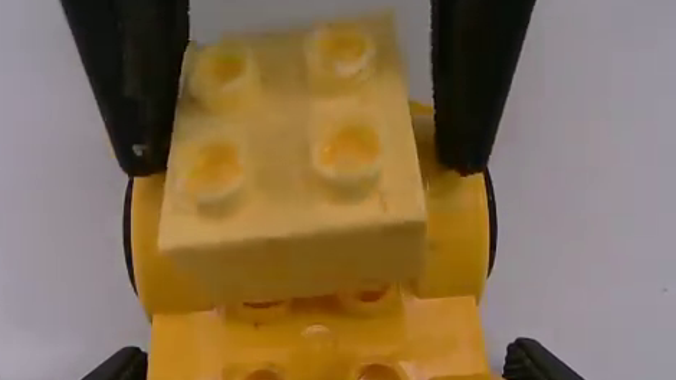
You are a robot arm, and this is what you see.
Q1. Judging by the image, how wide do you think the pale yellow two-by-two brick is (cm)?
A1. around 3.2 centimetres

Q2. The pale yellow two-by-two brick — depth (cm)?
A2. around 7.2 centimetres

